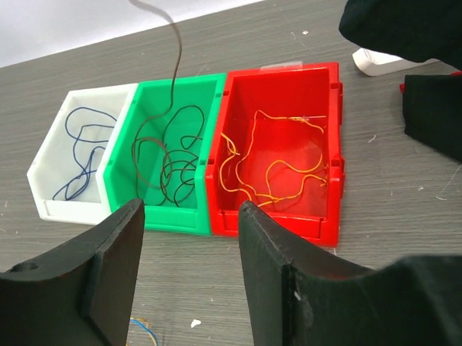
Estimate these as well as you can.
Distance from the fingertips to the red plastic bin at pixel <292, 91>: 272 millimetres.
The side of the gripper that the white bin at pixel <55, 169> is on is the left.
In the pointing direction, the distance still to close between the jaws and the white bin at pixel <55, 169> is 202 millimetres.
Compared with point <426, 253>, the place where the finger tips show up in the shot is higher.
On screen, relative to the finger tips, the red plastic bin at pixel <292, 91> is higher.
